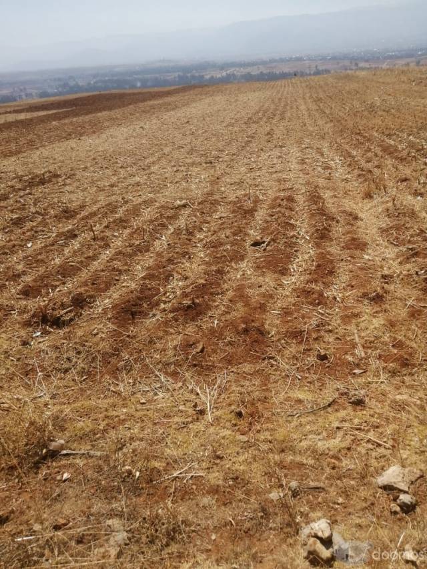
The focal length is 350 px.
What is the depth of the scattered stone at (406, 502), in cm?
238.9
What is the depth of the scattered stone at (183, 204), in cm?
798.2
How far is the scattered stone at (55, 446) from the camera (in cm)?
304.1
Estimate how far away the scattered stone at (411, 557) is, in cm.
210.2
